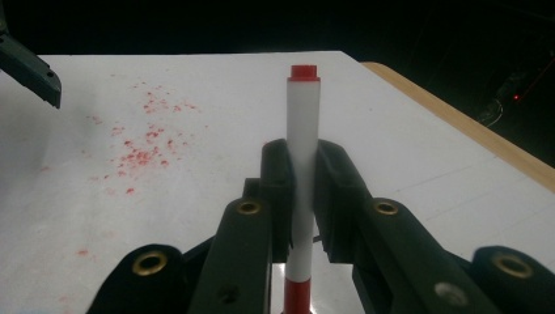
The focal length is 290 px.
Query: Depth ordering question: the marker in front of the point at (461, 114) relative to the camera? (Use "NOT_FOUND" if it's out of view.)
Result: Yes
